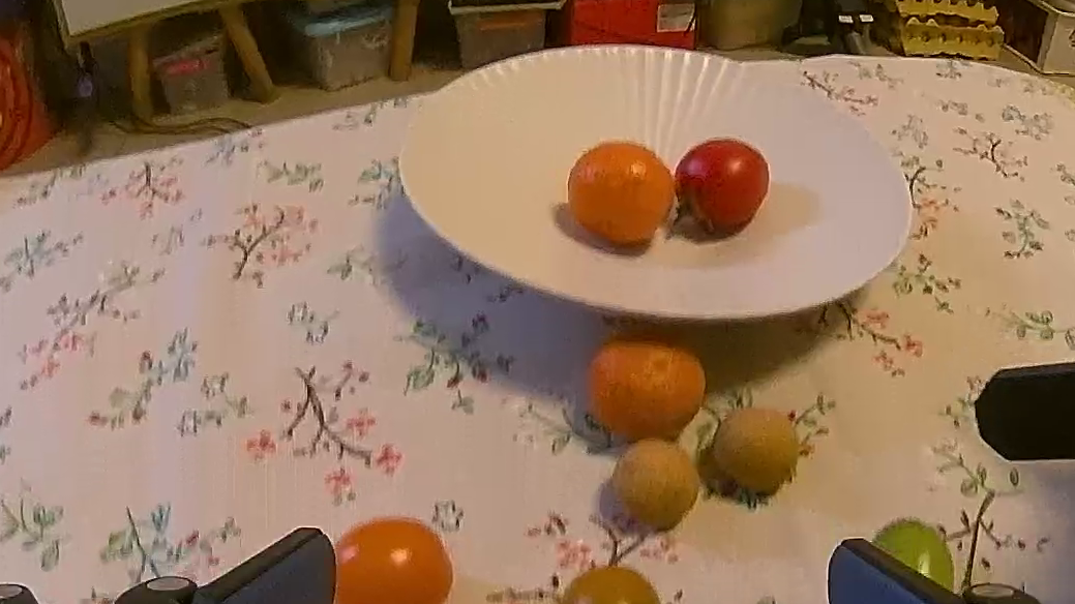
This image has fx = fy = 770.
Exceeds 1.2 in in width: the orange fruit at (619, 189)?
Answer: Yes
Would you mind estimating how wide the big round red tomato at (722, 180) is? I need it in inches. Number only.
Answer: 1.5
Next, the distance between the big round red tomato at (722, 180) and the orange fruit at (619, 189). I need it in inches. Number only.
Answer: 1.8
